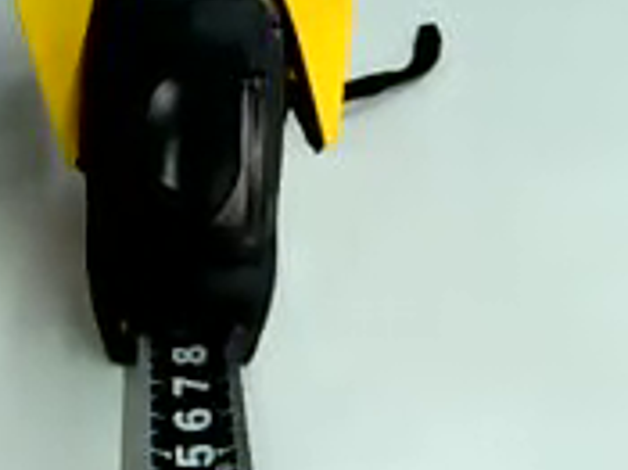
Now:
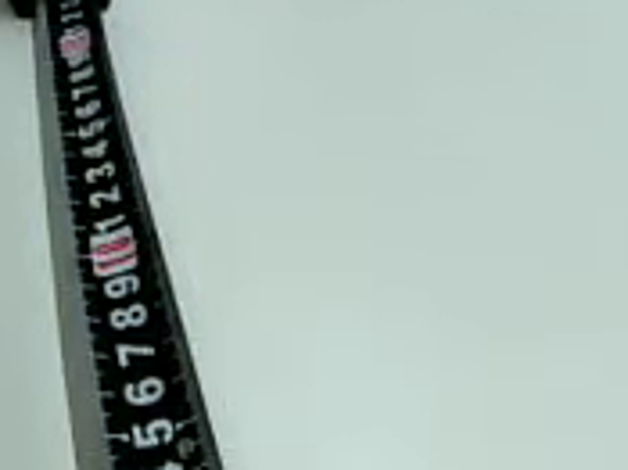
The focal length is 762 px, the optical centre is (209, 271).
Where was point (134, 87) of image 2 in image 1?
out of view
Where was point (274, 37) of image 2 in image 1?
[496, 428]
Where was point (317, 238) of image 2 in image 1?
out of view
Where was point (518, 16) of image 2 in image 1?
out of view
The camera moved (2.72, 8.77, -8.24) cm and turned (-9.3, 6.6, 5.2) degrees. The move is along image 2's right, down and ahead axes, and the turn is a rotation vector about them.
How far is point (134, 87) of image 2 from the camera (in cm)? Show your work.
Match in image 1: out of view, so can't triangulate
Depth: about 24.1 cm
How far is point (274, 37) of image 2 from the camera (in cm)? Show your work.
Match in image 1: (496, 428)
Lens distortion: too large to triangulate
Depth: about 26.4 cm
